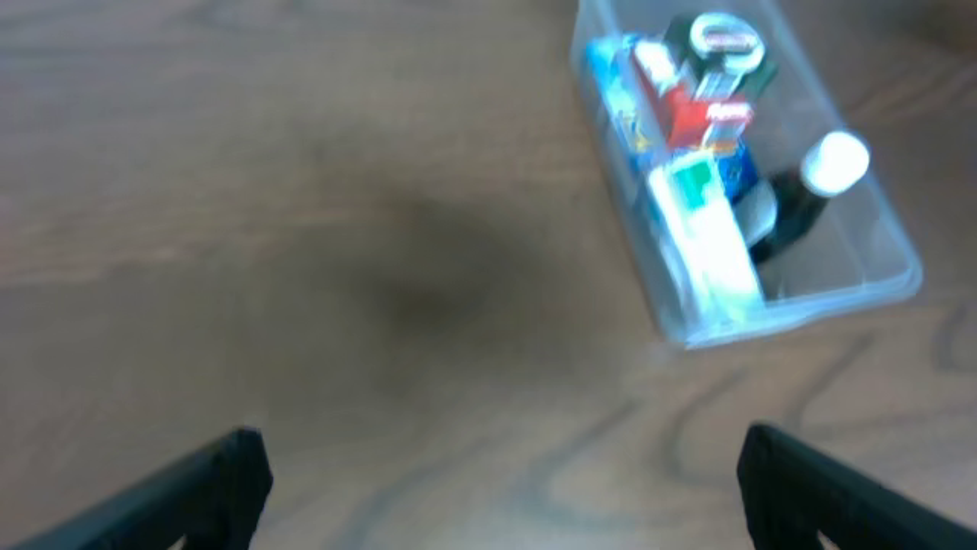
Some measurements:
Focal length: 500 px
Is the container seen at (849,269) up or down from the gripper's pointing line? down
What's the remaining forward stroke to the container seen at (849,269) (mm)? 221 mm
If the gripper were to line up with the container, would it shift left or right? right
